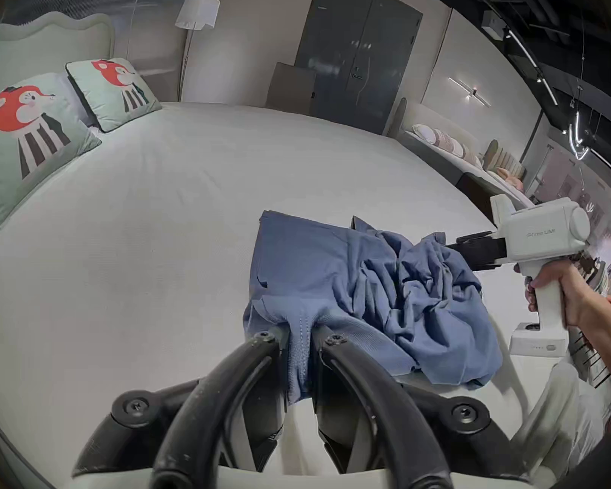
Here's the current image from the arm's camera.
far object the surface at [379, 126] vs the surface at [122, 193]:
The surface at [379, 126].
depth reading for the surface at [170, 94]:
63 inches.
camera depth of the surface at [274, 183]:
16 inches.
